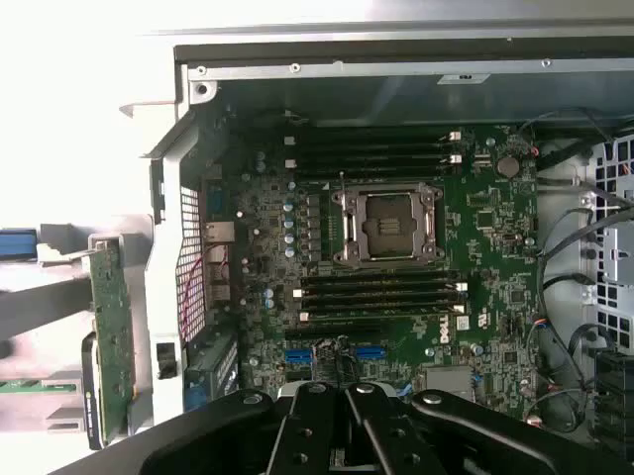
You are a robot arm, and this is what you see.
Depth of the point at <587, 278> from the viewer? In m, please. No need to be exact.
0.38m or so.
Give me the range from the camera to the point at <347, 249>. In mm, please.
Around 356mm.
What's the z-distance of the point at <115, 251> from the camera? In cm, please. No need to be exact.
33cm.
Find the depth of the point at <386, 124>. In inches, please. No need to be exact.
The point at <386, 124> sits about 14in away.
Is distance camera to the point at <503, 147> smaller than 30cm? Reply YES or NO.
NO
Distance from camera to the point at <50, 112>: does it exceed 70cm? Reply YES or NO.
NO
